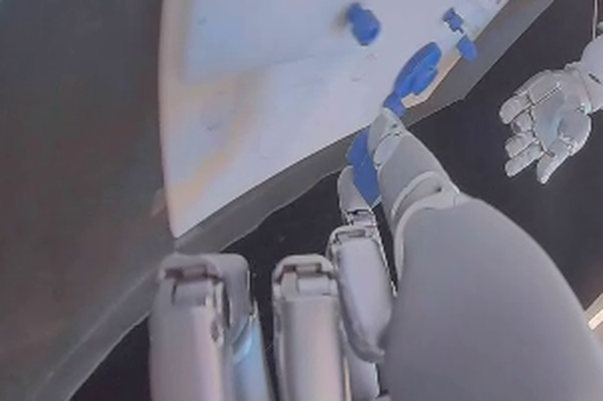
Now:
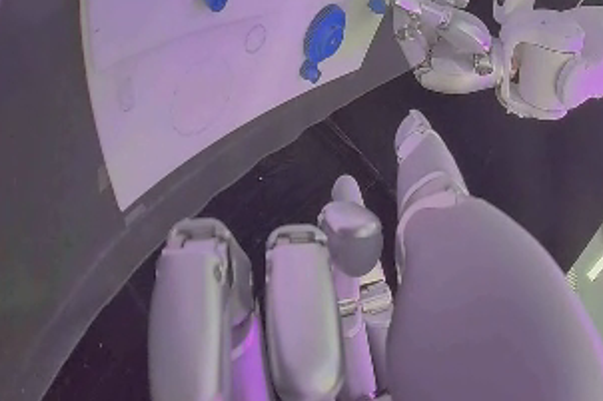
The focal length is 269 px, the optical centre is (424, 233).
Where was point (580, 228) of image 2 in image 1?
[591, 282]
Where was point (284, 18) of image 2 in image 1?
[391, 50]
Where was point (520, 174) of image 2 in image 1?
[542, 220]
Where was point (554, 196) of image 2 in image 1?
[571, 247]
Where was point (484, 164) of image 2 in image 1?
[509, 203]
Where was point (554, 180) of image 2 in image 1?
[574, 232]
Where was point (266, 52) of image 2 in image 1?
[364, 82]
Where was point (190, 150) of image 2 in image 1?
[263, 175]
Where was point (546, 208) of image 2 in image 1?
[562, 257]
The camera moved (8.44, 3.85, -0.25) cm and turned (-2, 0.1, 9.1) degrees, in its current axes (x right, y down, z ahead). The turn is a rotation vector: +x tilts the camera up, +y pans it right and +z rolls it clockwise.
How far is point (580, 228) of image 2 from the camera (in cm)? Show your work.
In image 1: (591, 282)
Lens distortion: too large to triangulate
Estimated depth ≈ 115.0 cm
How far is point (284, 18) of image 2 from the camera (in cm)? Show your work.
In image 1: (391, 50)
Lens distortion: too large to triangulate
Estimated depth ≈ 20.2 cm
